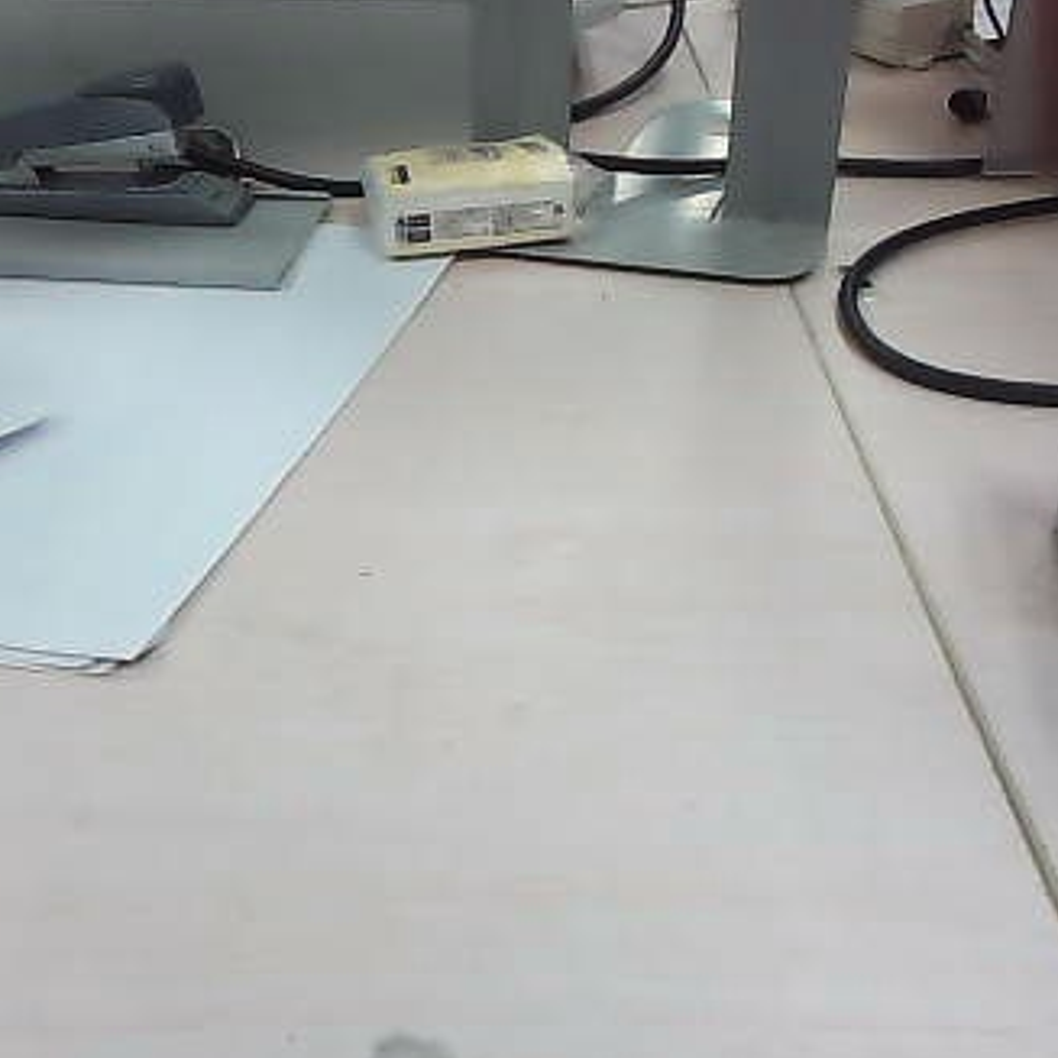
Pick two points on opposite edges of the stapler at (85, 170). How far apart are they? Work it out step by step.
True size ~ 5.2 cm
Edge pixels: (85, 85), (85, 218)
Apparent size = 218 - 85 = 133 px
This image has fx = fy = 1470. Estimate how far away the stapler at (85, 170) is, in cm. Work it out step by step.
Distance from the camera = focal length * true size / apparent size = 1470 * 5.2 / 133 = 57.5 cm
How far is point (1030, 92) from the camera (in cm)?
63.8
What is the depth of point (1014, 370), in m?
0.50
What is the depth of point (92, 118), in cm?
59.5
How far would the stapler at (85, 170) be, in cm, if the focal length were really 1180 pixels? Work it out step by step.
Distance from the camera = focal length * true size / apparent size = 1180 * 5.2 / 133 = 46.1 cm
